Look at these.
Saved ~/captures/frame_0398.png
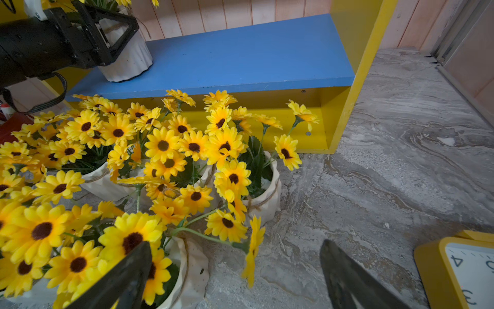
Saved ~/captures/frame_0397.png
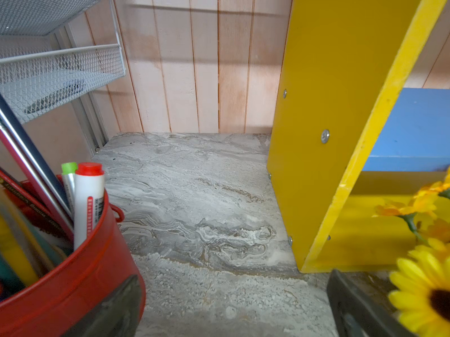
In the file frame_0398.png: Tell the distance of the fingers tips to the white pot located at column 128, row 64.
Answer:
35.1 cm
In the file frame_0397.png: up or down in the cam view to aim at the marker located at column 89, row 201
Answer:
up
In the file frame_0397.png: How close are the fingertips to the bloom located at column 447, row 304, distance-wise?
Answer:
8.8 cm
